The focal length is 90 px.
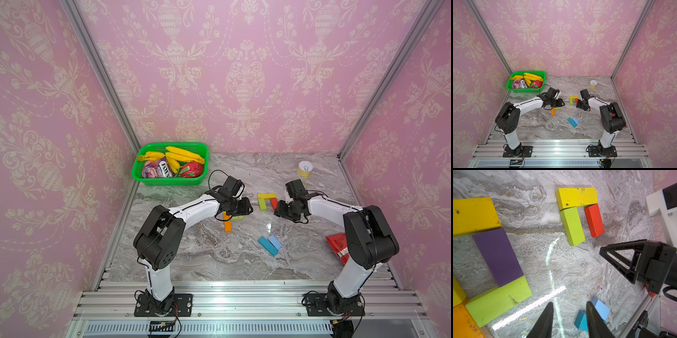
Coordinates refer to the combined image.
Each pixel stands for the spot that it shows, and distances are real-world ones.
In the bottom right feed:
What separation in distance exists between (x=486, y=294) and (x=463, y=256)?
0.047 meters

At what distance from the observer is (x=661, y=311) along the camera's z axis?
539 mm

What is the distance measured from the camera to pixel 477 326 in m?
0.109

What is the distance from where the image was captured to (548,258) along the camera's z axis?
16.1cm

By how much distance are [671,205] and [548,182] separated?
186 millimetres

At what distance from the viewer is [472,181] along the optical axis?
0.359 feet

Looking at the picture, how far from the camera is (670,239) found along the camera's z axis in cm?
12.6

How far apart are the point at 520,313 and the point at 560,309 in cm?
6.9

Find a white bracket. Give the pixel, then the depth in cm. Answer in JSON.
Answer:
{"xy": [663, 212], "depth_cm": 12.9}

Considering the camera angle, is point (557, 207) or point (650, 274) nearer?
point (650, 274)

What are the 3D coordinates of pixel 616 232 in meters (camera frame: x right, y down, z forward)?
(0.148, -0.057, 0.260)

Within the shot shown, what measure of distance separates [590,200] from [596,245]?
92 mm

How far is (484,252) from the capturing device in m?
0.107

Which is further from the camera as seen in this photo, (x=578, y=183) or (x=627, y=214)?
(x=627, y=214)

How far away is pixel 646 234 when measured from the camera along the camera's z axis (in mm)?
373

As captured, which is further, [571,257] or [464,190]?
[571,257]

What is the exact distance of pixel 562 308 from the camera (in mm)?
180

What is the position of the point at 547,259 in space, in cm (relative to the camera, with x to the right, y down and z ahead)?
(-2.9, 0.8, 16.0)
